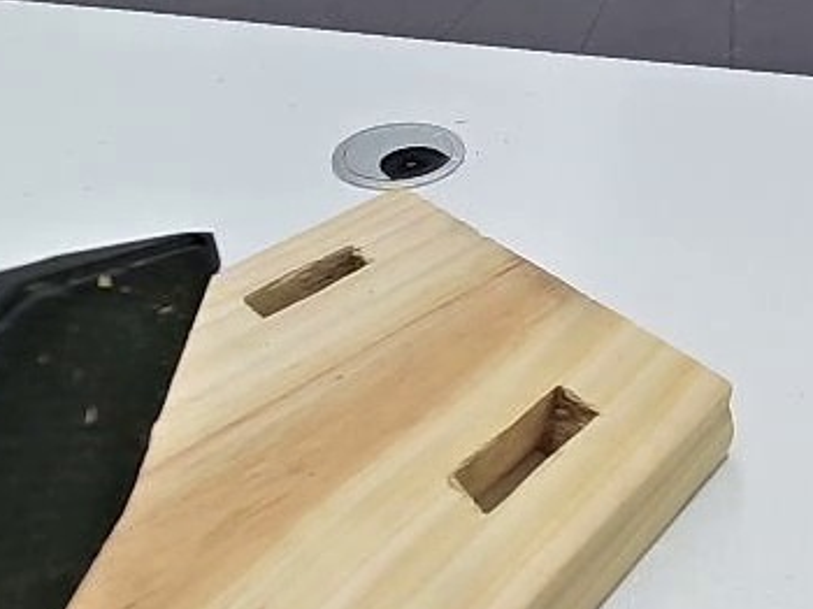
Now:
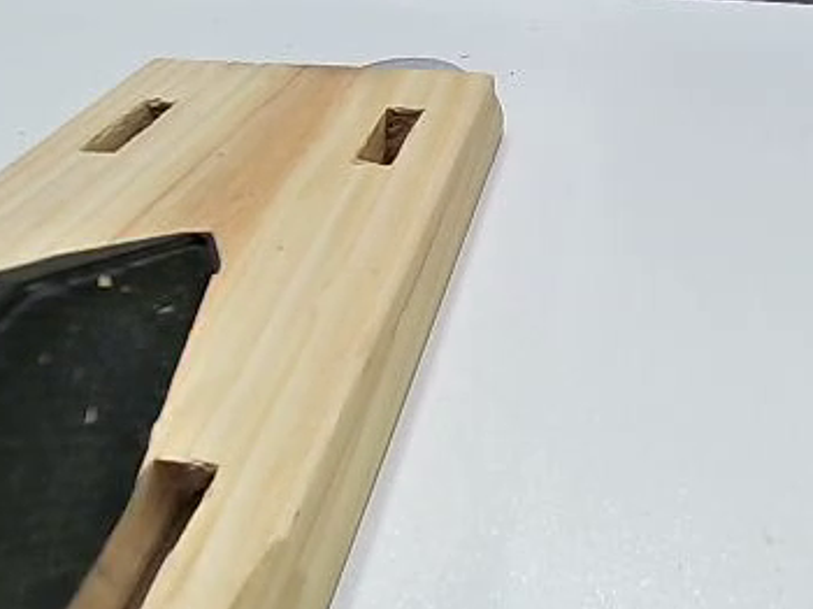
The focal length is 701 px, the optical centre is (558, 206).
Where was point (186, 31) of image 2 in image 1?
[195, 89]
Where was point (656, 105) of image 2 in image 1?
[647, 180]
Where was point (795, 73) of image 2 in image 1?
[783, 149]
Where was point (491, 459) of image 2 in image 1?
hidden
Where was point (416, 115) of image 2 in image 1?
moved
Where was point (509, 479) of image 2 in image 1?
hidden
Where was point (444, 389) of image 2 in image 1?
hidden
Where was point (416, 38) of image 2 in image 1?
[418, 102]
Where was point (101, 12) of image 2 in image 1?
[112, 67]
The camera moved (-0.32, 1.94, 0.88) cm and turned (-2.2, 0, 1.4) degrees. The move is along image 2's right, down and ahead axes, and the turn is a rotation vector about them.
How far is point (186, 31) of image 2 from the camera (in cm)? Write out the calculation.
In image 1: (195, 89)
Lens distortion: small
With the camera's turn undone = (195, 89) rotated by (2.2, 0, -1.4) degrees = (189, 70)
Disparity in y = 70 - 31 = 39 px
Pixels from centre = 70 - 206 = -136 px
Depth = (focal length * move down - pixels from centre * move ahead) / disparity = (701 * 1.94 - (-136) * 0.88) / 39 = (1359.94 - (-119.68)) / 39 = 1479.62 / 39 = 37.9 cm
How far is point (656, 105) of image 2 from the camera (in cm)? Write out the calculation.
In image 1: (647, 180)
Lens distortion: small
With the camera's turn undone = (647, 180) rotated by (2.2, 0, -1.4) degrees = (646, 151)
Disparity in y = 151 - 105 = 46 px
Pixels from centre = 151 - 206 = -55 px
Depth = (focal length * move down - pixels from centre * move ahead) / disparity = (701 * 1.94 - (-55) * 0.88) / 46 = (1359.94 - (-48.4)) / 46 = 1408.34 / 46 = 30.6 cm
